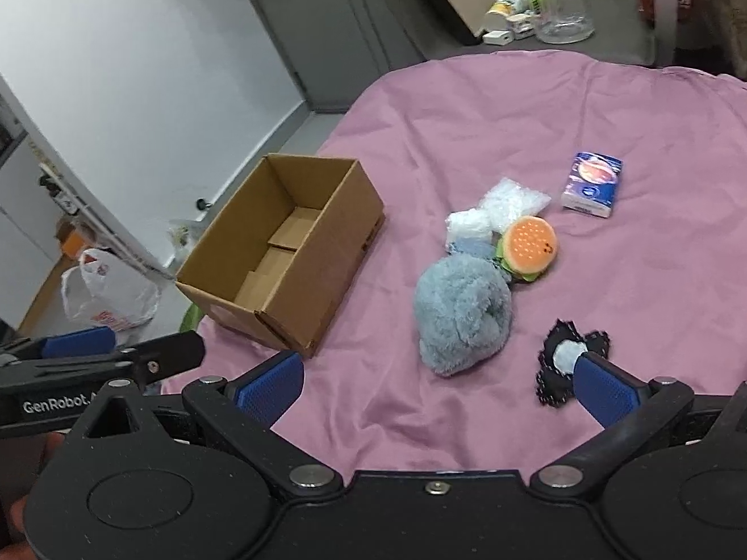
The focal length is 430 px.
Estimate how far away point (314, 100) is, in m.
1.652
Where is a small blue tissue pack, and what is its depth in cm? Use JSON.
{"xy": [592, 184], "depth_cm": 39.8}
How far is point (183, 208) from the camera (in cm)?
127.0
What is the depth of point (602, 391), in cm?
10.7
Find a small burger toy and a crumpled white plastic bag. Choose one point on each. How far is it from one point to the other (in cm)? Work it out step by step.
Small burger toy: at (528, 246), depth ≈ 36.2 cm
Crumpled white plastic bag: at (497, 212), depth ≈ 41.1 cm
Gap across the image ≈ 3.9 cm
Depth gap = 41.1 - 36.2 = 4.9 cm
Straight-line distance = √(gap across the image² + depth gap²) = √(3.9² + 4.9²) = 6.3 cm
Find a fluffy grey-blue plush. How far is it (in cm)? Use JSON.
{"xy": [463, 312], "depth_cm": 30.3}
